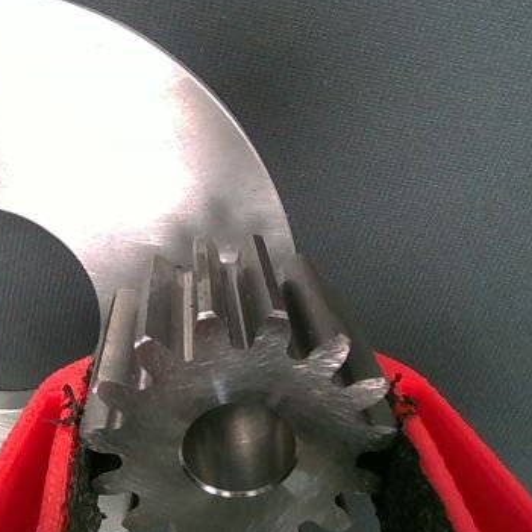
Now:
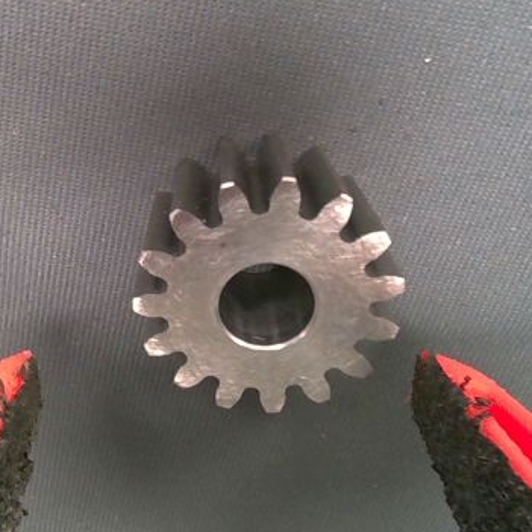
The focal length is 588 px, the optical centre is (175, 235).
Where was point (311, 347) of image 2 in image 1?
moved
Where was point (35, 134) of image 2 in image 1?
out of view
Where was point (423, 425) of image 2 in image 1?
on the gripper
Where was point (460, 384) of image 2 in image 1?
on the gripper
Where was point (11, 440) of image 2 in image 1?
on the gripper
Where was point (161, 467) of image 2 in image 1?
out of view
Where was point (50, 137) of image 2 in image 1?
out of view
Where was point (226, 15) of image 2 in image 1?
out of view
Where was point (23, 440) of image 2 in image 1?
on the gripper
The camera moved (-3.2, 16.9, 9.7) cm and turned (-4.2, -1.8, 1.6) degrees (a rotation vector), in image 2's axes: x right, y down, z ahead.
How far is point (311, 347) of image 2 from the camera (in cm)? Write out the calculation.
In image 1: it moved, so can't triangulate
Depth: about 9.4 cm
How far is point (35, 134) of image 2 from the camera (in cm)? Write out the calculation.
In image 1: out of view, so can't triangulate
Depth: about 10.8 cm
